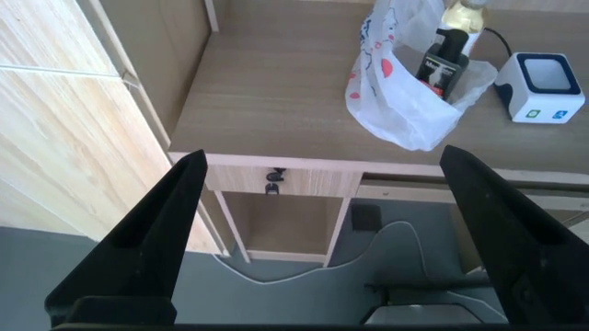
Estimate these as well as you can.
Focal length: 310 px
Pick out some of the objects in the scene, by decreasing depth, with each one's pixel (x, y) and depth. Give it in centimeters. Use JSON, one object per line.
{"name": "black drawer lock", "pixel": [274, 176], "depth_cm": 50.2}
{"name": "white plastic bag", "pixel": [383, 94], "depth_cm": 45.8}
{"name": "black bottle", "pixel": [443, 64], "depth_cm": 45.2}

